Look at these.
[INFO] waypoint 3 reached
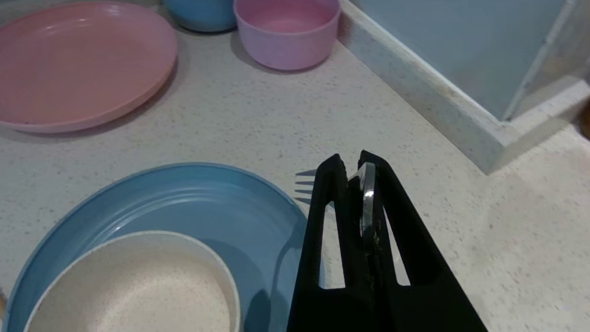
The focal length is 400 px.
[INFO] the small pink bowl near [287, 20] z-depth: 456 mm
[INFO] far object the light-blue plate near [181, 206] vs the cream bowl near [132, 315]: the light-blue plate
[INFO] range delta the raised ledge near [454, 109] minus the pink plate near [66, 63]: -135 mm
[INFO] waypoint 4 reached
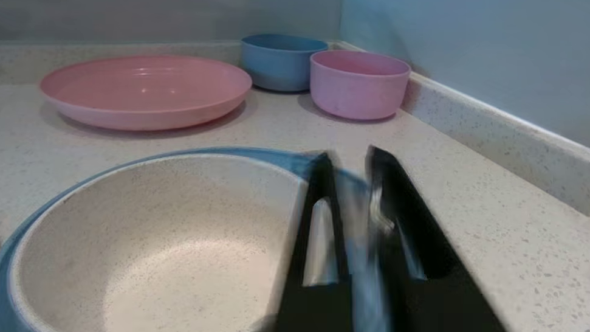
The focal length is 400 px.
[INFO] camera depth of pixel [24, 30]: 481 mm
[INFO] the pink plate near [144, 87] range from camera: 476 mm
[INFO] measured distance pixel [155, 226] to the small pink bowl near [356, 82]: 255 mm
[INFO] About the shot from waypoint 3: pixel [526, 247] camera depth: 277 mm
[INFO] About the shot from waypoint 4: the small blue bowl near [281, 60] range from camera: 462 mm
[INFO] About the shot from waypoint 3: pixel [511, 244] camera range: 278 mm
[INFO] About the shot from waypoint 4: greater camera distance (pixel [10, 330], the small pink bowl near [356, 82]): the small pink bowl near [356, 82]
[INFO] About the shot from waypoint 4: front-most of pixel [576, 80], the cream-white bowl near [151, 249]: the cream-white bowl near [151, 249]
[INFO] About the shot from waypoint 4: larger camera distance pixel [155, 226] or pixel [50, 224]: pixel [155, 226]
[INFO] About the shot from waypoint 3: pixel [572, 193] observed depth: 306 mm
